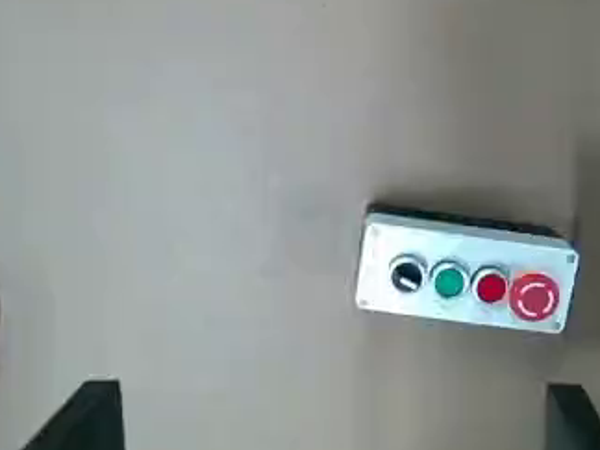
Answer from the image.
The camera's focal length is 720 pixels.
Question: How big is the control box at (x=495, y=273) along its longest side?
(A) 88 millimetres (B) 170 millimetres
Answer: (B) 170 millimetres

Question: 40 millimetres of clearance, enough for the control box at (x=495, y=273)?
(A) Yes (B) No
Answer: (B) No

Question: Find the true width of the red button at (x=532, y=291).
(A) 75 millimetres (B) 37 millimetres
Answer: (B) 37 millimetres

